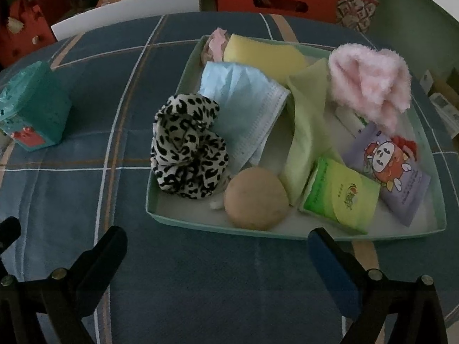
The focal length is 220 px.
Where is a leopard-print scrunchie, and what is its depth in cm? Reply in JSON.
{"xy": [188, 151], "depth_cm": 13.9}
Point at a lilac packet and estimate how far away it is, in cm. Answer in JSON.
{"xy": [390, 170], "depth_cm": 14.8}
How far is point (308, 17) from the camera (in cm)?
43.6
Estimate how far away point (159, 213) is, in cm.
16.3
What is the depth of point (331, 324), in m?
0.120
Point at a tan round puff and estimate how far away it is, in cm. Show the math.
Location: (255, 203)
Opposite edges: (231, 179), (277, 225)
Size in the image = √((277 − 231)² + (225 − 179)²) = 65 px
Real size ≈ 5.0 cm
Distance from the camera = focal length × real size ÷ size in the image = 220 × 5.0 ÷ 65 = 16.9 cm
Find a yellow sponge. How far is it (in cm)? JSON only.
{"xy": [264, 56], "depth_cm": 18.3}
